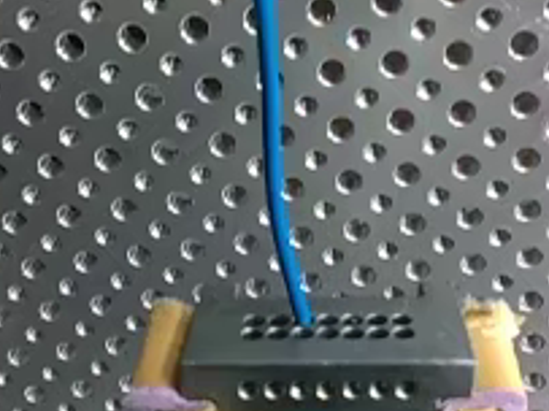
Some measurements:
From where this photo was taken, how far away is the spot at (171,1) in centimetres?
Estimated at 25.0 centimetres.
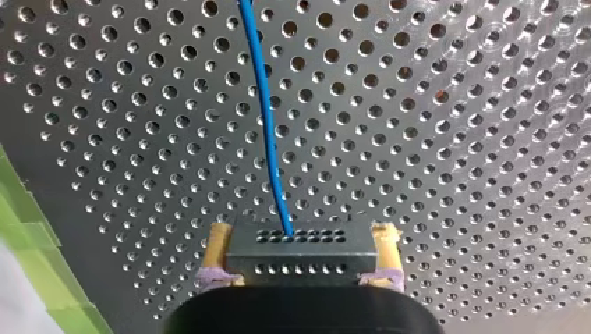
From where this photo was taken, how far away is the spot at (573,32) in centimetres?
Estimated at 23.4 centimetres.
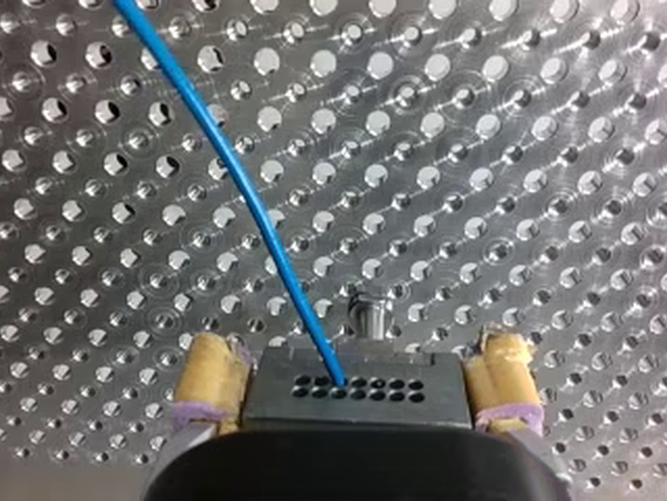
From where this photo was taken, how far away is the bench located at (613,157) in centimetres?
Estimated at 22.8 centimetres.
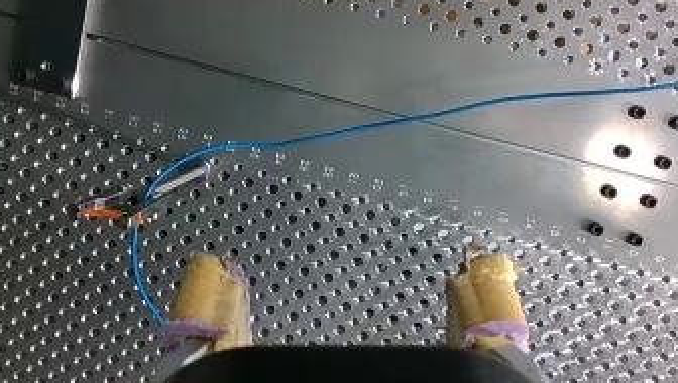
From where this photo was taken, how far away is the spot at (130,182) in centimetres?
Estimated at 49.0 centimetres.
